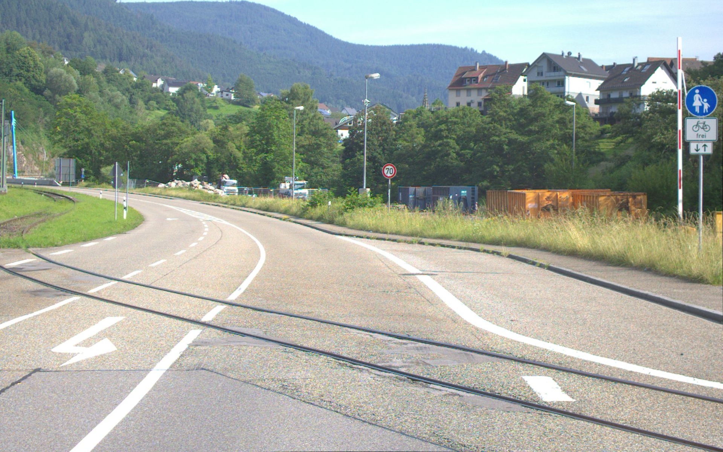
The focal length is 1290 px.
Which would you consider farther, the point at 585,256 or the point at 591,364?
the point at 585,256

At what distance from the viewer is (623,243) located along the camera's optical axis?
27974 millimetres

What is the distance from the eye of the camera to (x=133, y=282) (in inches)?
895

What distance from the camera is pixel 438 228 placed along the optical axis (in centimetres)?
4509

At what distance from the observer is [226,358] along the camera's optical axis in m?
11.9

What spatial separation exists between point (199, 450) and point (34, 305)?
11.1 meters

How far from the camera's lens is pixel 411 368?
37.0ft

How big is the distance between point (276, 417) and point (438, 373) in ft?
8.66

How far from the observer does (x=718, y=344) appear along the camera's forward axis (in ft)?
44.0

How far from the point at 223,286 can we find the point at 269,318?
6.07 meters

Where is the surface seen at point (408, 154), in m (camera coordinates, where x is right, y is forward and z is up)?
(2.01, 52.24, 2.67)

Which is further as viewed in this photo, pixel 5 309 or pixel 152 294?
pixel 152 294

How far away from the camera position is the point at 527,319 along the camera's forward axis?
15803mm

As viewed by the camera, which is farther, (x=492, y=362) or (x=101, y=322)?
(x=101, y=322)

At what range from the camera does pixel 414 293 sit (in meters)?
20.0

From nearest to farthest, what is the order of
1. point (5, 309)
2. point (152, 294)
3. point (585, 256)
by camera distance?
point (5, 309), point (152, 294), point (585, 256)

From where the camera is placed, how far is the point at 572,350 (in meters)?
12.7

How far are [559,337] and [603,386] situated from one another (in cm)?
359

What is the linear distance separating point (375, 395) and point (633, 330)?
5.89 m

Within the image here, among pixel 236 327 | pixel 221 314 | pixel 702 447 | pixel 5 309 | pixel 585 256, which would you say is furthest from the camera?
pixel 585 256

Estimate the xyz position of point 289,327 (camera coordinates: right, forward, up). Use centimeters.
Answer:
(-78, 1448, -118)

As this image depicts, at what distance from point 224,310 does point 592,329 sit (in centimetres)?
478

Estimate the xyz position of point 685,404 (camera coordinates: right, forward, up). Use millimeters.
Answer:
(2381, 9406, -1328)
